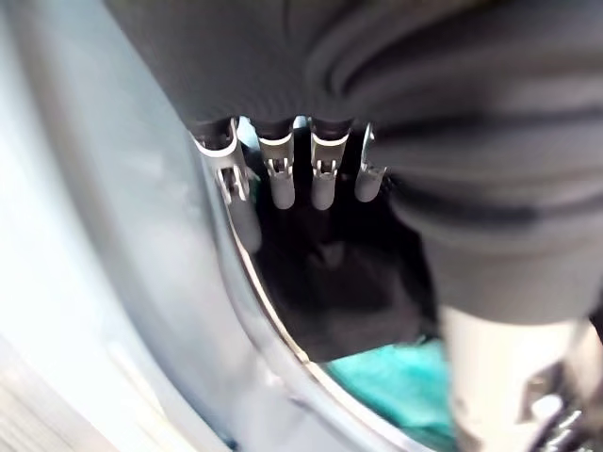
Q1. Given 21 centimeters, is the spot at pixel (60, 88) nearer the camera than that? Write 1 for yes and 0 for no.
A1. 1

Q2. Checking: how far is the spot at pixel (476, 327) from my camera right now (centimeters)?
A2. Approx. 6.4 centimeters

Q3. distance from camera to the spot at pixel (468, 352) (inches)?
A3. Approx. 2.8 inches

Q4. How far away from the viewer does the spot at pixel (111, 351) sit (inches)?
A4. Approx. 4.2 inches

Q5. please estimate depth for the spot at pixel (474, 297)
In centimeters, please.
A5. Approx. 6.1 centimeters

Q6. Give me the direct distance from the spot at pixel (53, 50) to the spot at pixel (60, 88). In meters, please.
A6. Approx. 0.014 meters

